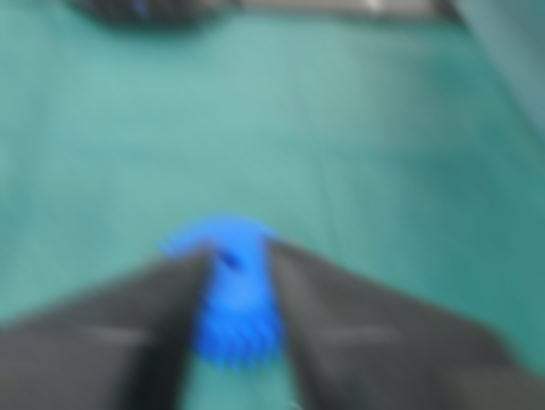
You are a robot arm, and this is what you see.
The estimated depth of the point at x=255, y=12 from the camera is 0.643 metres.
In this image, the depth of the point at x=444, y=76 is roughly 0.580 metres.
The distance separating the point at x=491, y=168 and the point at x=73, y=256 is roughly 0.300 metres.
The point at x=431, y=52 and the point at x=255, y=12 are 0.172 metres apart.
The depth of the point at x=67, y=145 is 0.471 metres.
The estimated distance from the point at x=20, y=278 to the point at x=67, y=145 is 0.126 metres.
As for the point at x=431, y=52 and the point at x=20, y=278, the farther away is the point at x=431, y=52.
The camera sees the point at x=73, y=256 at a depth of 0.392 metres.
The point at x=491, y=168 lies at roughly 0.489 metres from the camera.
